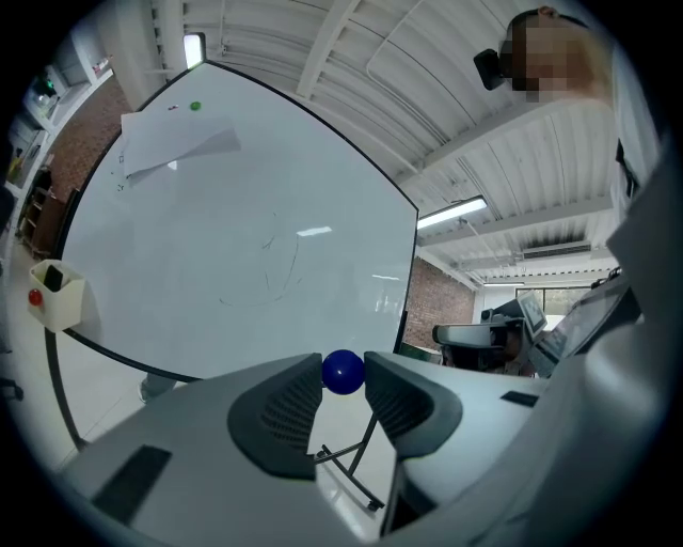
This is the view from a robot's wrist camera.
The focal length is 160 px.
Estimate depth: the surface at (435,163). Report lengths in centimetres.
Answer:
162.6 cm
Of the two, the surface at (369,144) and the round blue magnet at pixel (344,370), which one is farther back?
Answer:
The surface at (369,144)
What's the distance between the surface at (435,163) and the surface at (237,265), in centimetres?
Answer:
232.0 cm
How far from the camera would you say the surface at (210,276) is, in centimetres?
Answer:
33.1 cm
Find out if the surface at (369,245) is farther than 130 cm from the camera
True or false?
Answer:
False
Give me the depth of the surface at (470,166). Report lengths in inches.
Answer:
63.7 in
